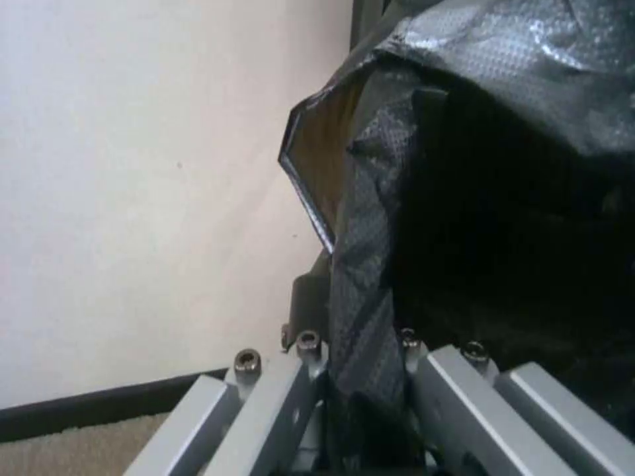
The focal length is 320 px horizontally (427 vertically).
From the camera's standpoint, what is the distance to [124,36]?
0.312 meters

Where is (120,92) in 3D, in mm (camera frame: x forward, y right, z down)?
(334, -206, -117)

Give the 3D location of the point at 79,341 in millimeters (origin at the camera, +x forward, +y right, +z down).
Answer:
(464, -345, 109)

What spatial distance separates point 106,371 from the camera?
19.79 inches

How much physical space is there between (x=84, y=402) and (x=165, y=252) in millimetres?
269

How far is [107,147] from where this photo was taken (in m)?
0.355

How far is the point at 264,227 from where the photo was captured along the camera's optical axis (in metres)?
0.440

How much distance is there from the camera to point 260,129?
0.379 m

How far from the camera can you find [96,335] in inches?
18.34

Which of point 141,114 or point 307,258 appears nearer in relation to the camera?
point 141,114

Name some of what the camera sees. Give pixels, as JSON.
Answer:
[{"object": "trash bag", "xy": [361, 277]}]

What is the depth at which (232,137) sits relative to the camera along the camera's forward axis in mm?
376

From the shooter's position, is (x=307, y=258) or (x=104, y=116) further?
(x=307, y=258)

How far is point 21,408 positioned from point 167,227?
13.53 inches

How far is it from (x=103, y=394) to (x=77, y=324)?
4.89 inches

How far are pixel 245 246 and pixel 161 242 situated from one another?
0.108m

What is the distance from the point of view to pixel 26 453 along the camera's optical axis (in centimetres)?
49.1
